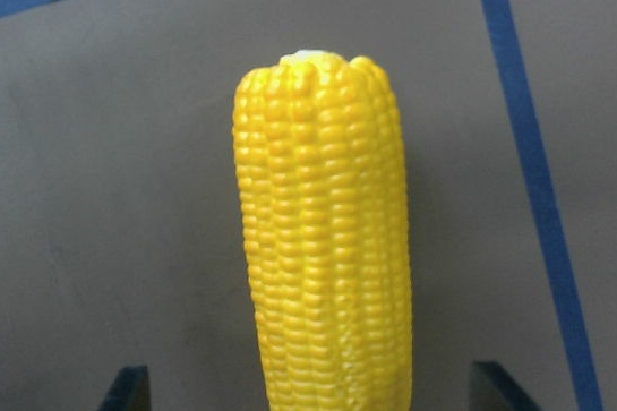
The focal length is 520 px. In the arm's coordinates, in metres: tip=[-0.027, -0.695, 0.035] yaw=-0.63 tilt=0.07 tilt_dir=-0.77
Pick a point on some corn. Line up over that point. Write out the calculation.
Corn: pixel (318, 135)
Where the gripper would land: (305, 376)
Error right in the image ≈ 0.002 m
Error up in the image ≈ 0.073 m
Image right, in the arm's axes = (cos(yaw), sin(yaw)) = (cos(-0.63), sin(-0.63)) = (0.808, -0.589)
Image up, in the arm's axes = (-sin(yaw), cos(yaw)) = (0.589, 0.808)
Move = error right * image right + error up * image up = 0.002 * (0.808, -0.589) + 0.073 * (0.589, 0.808) = (0.045, 0.058) m
New position = tip + move = (-0.027, -0.695) + (0.045, 0.058) = (0.018, -0.637) m
Length of the move = sqrt(0.045^2 + 0.058^2) = 0.073 m
Lined up to begin with (within 0.02 m)? 0.073 >= 0.02, so no
